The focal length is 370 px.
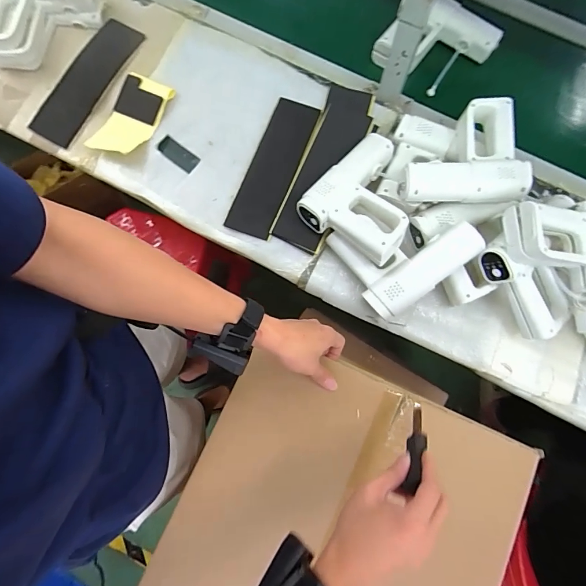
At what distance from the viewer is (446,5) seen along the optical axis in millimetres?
788

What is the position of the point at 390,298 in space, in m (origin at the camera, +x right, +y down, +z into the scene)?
(0.168, 0.009, 0.647)

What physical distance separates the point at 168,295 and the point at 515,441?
0.510 metres

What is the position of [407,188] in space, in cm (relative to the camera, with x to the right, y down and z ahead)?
(20.0, -18.2, 65.4)

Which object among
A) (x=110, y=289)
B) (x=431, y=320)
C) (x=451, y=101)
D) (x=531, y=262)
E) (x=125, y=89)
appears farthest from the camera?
(x=451, y=101)

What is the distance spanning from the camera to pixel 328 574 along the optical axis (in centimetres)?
34.2

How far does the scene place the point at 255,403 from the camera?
549mm

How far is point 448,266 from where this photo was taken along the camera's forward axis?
2.095ft

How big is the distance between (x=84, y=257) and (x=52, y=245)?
2.5cm

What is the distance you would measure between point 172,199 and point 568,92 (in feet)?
3.191

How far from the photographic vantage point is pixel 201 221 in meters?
0.736

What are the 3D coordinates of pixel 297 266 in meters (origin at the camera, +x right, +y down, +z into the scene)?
(0.008, -0.052, 0.722)

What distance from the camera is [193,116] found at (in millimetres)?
804

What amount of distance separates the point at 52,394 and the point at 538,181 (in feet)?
2.877

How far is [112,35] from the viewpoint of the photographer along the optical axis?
0.841m

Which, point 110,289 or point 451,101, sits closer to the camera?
point 110,289

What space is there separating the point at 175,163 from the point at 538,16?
0.878 m

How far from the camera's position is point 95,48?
848 millimetres

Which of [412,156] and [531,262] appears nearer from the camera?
[531,262]

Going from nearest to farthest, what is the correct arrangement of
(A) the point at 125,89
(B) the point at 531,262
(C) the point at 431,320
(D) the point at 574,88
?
(B) the point at 531,262, (C) the point at 431,320, (A) the point at 125,89, (D) the point at 574,88

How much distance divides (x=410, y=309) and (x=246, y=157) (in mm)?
448

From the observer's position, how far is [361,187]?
66.7 centimetres

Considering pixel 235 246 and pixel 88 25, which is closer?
pixel 235 246
